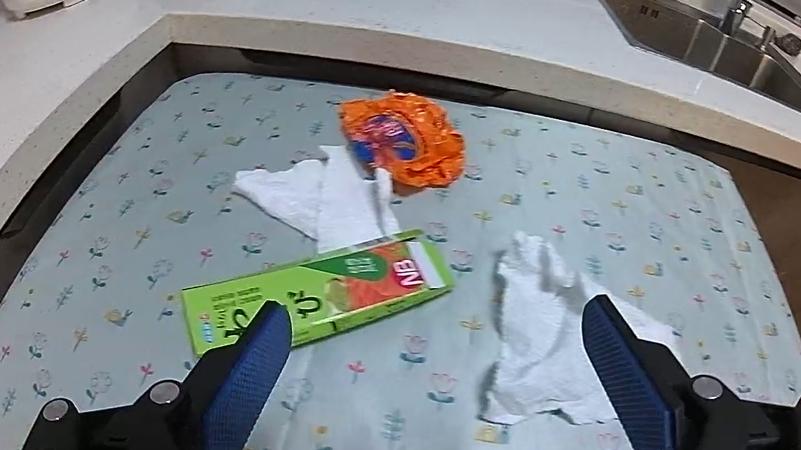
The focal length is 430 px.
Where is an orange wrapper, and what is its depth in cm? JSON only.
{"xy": [402, 134], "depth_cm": 37.6}
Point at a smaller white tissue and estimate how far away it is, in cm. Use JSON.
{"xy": [325, 200], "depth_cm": 31.8}
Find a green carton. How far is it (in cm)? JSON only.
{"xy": [344, 289], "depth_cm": 24.7}
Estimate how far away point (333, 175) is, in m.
0.334
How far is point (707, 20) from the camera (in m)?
0.797
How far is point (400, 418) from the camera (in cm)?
21.6
